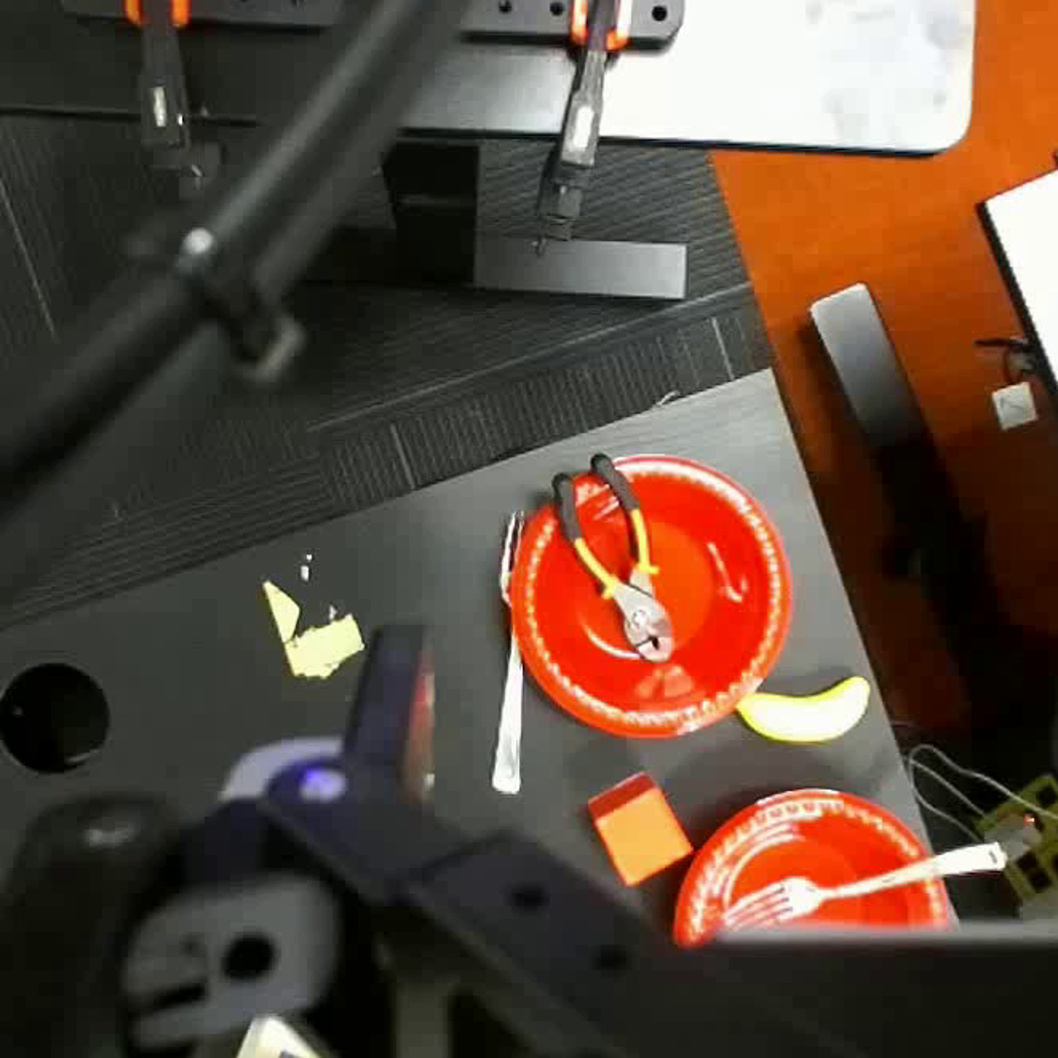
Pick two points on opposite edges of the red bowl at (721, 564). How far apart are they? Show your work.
Physical size ~ 18.0 cm
Opposite edges: (536, 680), (769, 521)
Apparent size = sqrt((769 - 536)**2 + (680 - 521)**2) = 282 px
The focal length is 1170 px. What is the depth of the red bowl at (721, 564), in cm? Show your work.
Distance = focal length * physical size / apparent size = 1170 * 18.0 / 282 = 74.7 cm
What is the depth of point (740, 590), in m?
0.764
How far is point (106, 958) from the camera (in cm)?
9.1
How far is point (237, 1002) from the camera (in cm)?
11.2
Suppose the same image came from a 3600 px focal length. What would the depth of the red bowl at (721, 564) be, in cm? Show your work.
Distance = focal length * physical size / apparent size = 3600 * 18.0 / 282 = 229.8 cm
